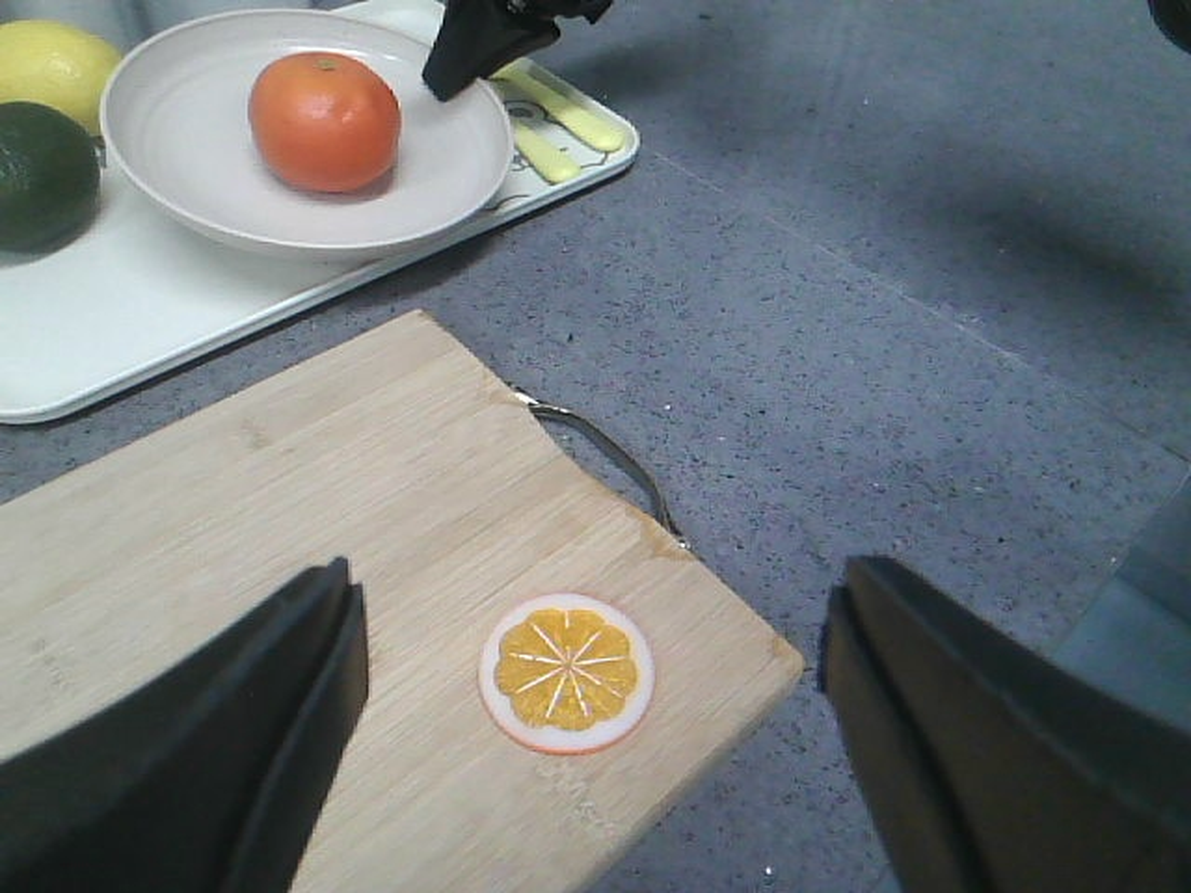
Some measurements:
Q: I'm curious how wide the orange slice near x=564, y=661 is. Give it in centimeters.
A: Somewhere near 5.9 centimeters.
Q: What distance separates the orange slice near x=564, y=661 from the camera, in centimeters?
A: Maybe 30.9 centimeters.
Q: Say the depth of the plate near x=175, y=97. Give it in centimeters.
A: The plate near x=175, y=97 sits about 50.6 centimeters away.
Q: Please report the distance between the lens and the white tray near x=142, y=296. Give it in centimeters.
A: Depth: 45.0 centimeters.
